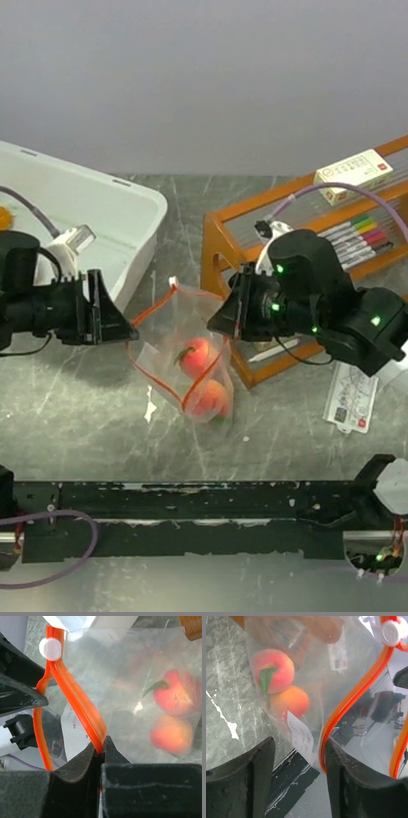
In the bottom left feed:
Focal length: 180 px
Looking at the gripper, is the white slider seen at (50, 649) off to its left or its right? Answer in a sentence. To grasp the white slider seen at (50, 649), the jaws have to slide left.
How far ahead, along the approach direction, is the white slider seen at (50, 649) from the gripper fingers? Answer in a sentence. The fingertips would draw even with the white slider seen at (50, 649) after a forward move of 1.2 in.
